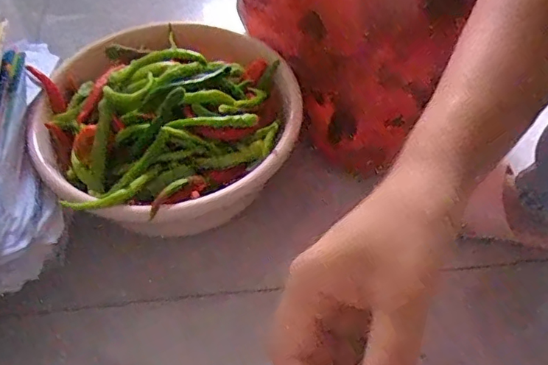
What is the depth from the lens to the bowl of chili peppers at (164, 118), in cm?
58.6
